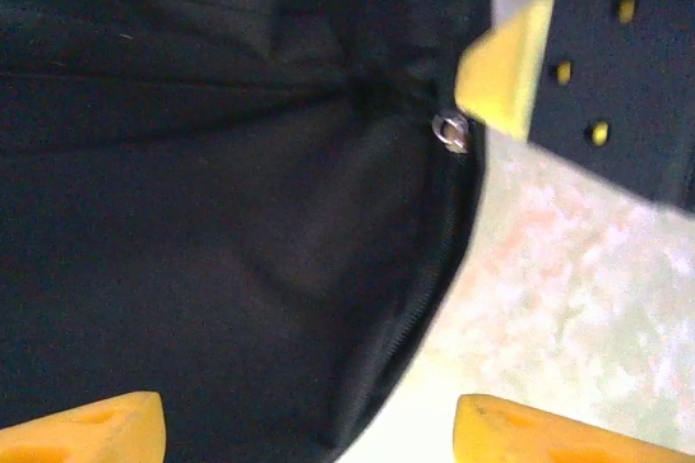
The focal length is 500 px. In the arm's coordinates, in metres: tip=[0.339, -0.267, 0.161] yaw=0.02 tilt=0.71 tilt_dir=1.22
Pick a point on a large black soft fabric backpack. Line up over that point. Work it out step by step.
Large black soft fabric backpack: pixel (179, 185)
Going straight down, the gripper lands at: (218, 338)
Gap right in the picture ≈ -0.021 m
Gap up in the picture ≈ 0.067 m
Picture right, in the arm's axes = (cos(yaw), sin(yaw)) = (cos(0.02), sin(0.02)) = (1.000, 0.020)
Picture up, in the arm's axes = (-sin(yaw), cos(yaw)) = (-0.020, 1.000)
Move = gap right * picture right + gap up * picture up = -0.021 * (1.000, 0.020) + 0.067 * (-0.020, 1.000) = (-0.022, 0.067) m
Goal = tip + move = (0.339, -0.267) + (-0.022, 0.067) = (0.317, -0.200) m
Length of the move = sqrt((-0.022)^2 + 0.067^2) = 0.071 m
Lined up before moving (within 0.02 m)? 0.071 >= 0.02, so no
